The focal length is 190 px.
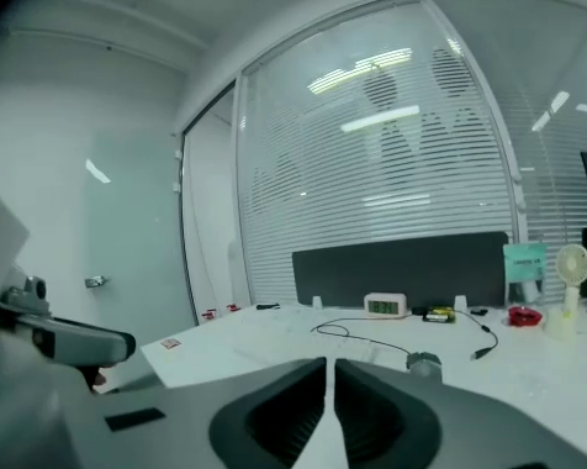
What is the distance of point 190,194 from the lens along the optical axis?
2.088m

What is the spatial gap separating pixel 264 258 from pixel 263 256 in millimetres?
16

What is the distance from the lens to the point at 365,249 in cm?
61.4

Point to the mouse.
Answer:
[423, 365]

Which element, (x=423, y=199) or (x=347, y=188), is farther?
(x=347, y=188)

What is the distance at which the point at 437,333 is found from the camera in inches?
13.24

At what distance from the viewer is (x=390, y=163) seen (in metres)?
0.638

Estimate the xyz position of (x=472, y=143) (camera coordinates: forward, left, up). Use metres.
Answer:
(0.449, -0.598, 0.355)

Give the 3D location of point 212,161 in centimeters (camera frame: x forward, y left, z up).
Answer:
(235.2, 104.2, 94.3)

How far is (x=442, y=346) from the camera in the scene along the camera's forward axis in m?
0.282

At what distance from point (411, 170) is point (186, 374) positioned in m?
0.920

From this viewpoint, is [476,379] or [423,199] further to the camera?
[423,199]

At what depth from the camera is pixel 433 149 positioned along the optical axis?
54.0cm

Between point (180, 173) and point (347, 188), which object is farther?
point (180, 173)

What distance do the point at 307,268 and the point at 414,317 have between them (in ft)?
1.485

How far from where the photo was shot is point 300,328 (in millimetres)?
552

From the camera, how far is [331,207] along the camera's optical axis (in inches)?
30.57

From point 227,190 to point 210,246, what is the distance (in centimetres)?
75.7
